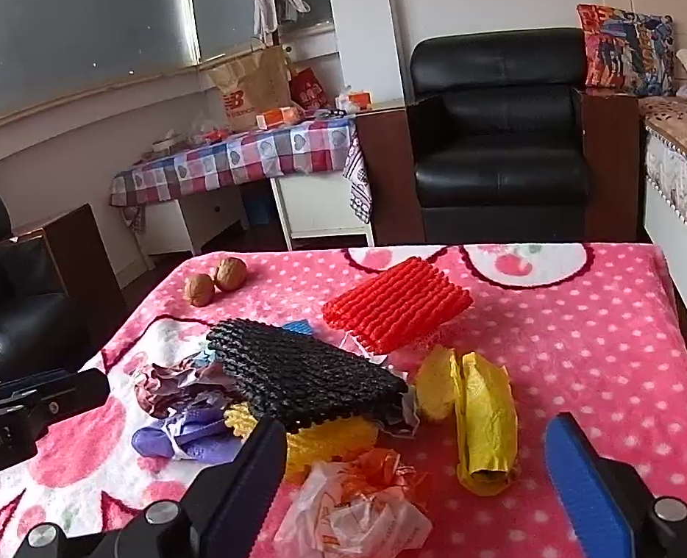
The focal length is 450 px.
<question>0.5 m — is point (x=594, y=198) closer than that to the camera? Answer yes or no.</question>
<answer>No.</answer>
<question>Point (x=206, y=170) is how far from the camera? [meters] Leave out the unit.</question>
<answer>1.78</answer>
<question>What distance is point (x=264, y=292) from the camera at? [meters] Leave out the unit.</question>
<answer>0.45</answer>
